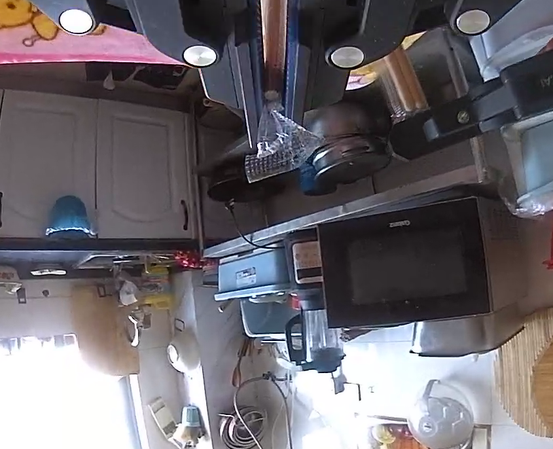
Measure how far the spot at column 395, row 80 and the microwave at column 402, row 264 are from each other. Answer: approximately 0.75m
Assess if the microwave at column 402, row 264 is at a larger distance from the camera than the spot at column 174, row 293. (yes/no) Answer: no
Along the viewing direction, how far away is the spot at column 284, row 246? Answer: approximately 1.32m
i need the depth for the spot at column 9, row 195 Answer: approximately 1.19m
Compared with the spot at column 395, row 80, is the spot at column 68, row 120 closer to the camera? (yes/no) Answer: no
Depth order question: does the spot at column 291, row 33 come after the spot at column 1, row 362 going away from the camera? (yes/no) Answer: no
